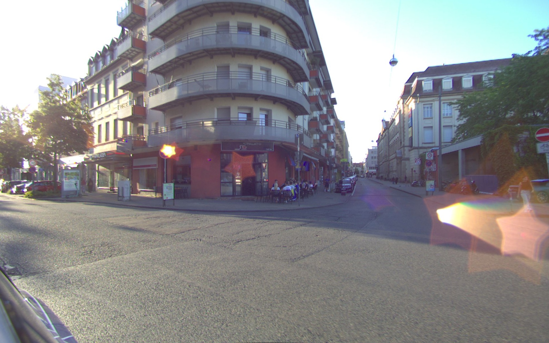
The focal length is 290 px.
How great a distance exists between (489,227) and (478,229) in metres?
0.81

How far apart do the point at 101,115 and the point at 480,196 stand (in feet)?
124

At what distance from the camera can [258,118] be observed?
19.4 m

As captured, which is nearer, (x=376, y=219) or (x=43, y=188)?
(x=376, y=219)

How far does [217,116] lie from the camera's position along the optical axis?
1954cm

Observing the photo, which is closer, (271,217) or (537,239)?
(537,239)

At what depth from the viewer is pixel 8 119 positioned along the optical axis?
43.5 metres

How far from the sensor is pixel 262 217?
453 inches

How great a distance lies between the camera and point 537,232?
335 inches

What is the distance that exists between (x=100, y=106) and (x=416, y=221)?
1356 inches

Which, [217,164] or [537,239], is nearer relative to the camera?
[537,239]

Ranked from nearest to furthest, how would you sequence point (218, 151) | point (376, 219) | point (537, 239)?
point (537, 239) < point (376, 219) < point (218, 151)

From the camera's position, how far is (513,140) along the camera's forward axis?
2009cm

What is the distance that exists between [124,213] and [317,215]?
30.8 ft

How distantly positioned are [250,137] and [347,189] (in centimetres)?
1660

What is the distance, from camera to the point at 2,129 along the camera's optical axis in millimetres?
42013

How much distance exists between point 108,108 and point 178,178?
1506 cm

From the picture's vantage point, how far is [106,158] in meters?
27.6

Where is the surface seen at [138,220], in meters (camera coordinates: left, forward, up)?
(4.89, 10.60, -1.82)

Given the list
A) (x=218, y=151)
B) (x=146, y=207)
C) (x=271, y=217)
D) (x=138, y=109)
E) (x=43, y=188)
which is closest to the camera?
(x=271, y=217)

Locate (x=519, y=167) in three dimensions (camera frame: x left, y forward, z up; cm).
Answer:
(-1747, 1999, 22)

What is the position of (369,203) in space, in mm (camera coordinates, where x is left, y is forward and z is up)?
(-6523, 18759, -2081)

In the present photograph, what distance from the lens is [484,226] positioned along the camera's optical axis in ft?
30.4
